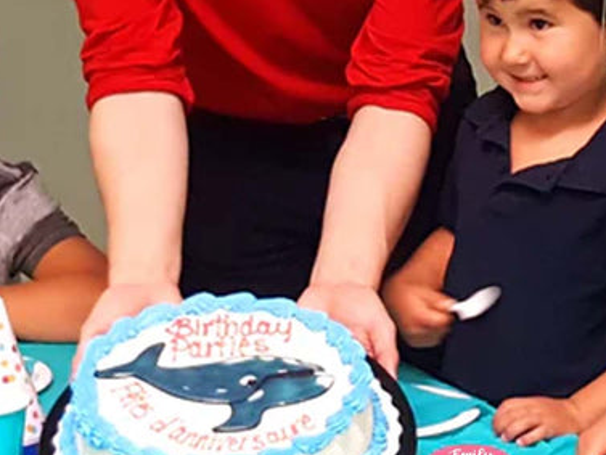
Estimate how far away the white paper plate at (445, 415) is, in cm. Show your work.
Edge pixels: (413, 411), (482, 411)
Physical size: about 6.6 cm
Size in the image = 482 - 413 = 69 px
Focal length: about 1860 px
Depth = focal length * physical size / size in the image = 1860 * 6.6 / 69 = 177.9 cm
